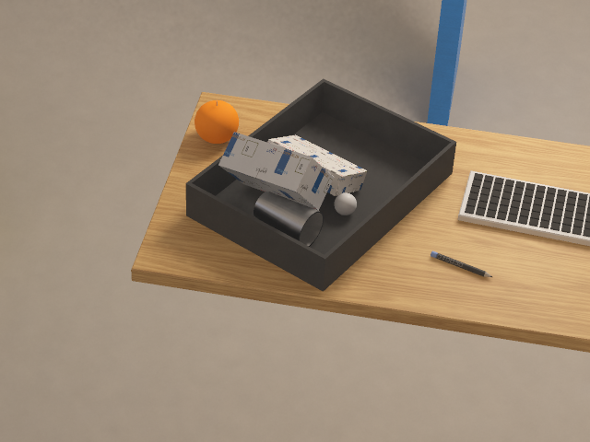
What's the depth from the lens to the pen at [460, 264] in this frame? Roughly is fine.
Approximately 243 centimetres.
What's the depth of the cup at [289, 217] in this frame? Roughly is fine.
Approximately 242 centimetres.
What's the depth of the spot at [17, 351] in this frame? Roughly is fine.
Approximately 333 centimetres.
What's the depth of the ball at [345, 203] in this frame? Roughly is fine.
Approximately 250 centimetres.
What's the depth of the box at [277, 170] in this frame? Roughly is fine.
Approximately 240 centimetres.
